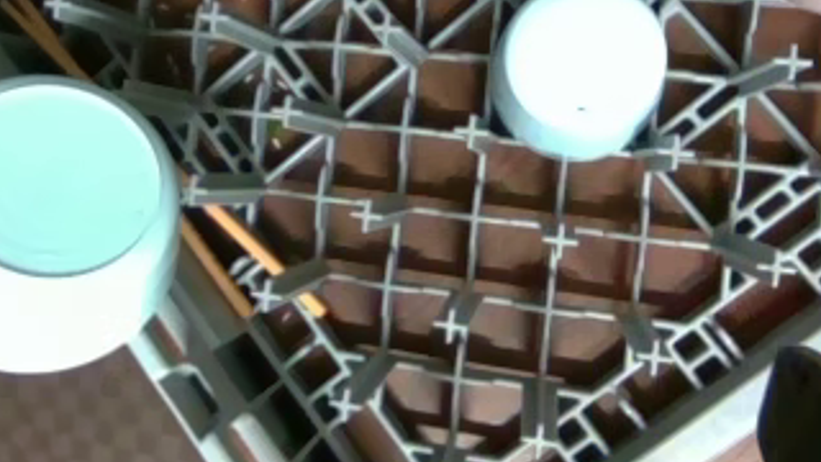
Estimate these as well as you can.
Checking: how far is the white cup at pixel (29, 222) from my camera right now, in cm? 30.1
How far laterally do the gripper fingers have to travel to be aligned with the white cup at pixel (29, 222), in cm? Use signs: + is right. -11.3
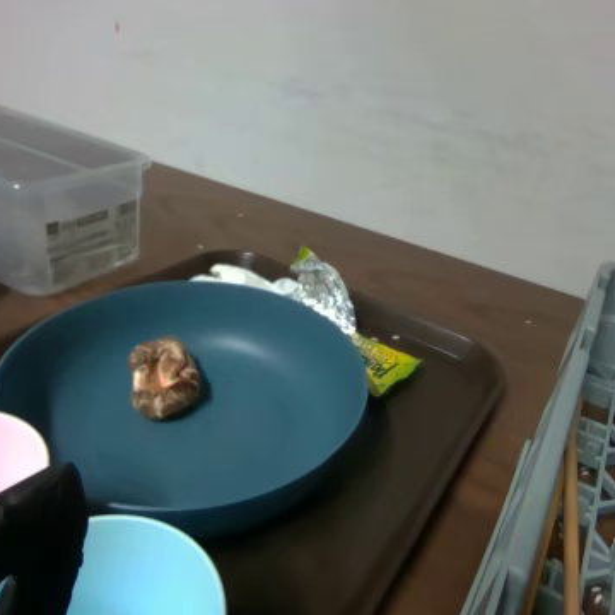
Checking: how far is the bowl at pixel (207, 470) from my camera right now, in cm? 31.1
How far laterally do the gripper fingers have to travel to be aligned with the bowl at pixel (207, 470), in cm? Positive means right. -9.1
